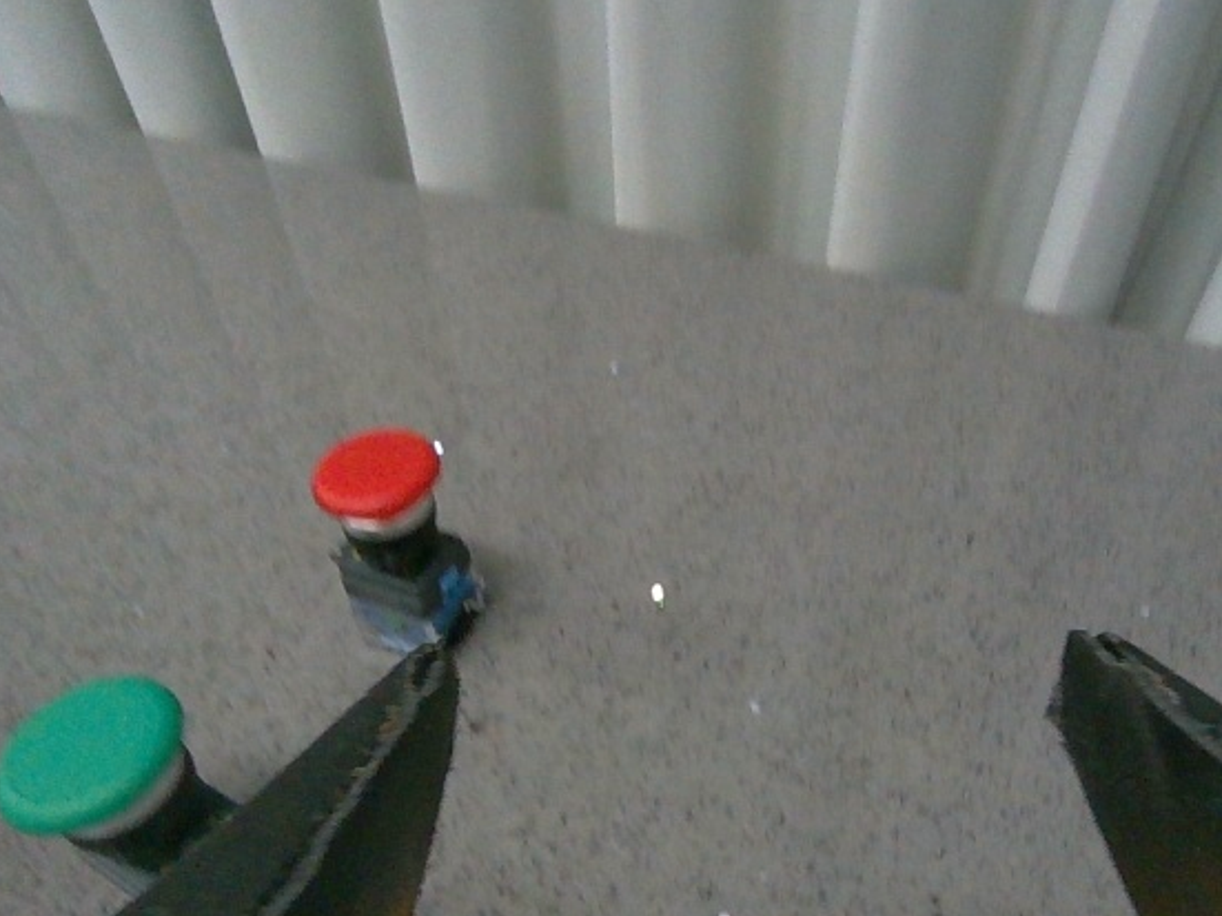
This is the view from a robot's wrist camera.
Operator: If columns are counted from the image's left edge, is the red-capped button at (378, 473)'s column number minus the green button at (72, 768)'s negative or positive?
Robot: positive
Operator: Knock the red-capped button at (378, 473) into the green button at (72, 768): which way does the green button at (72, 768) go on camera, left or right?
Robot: left
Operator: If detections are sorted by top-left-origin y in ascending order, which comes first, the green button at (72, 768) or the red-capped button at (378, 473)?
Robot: the red-capped button
